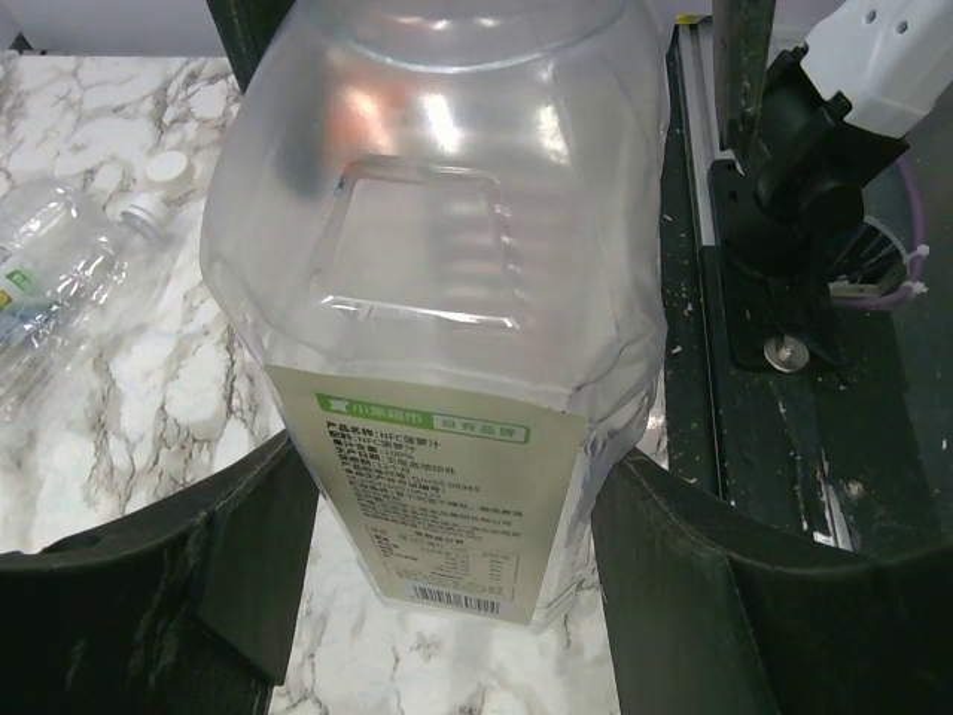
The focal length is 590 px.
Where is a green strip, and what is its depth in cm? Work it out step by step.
Pixel: (335, 405)
Opposite edges: (319, 403), (529, 436)
Apparent span = √((529 - 319)² + (436 - 403)²) = 213 px
Physical span ≈ 3.7 cm
Distance from the camera = focal length × physical span / apparent span = 590 × 3.7 / 213 = 10.2 cm
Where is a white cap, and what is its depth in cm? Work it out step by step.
Pixel: (170, 172)
Opposite edges: (145, 172), (194, 172)
Apparent span = 194 - 145 = 49 px
Physical span ≈ 4.3 cm
Distance from the camera = focal length × physical span / apparent span = 590 × 4.3 / 49 = 51.8 cm
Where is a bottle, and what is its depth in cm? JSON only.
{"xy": [432, 224], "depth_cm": 9.2}
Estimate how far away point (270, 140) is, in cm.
10.1
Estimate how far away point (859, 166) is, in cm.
32.5
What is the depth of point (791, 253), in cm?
40.1
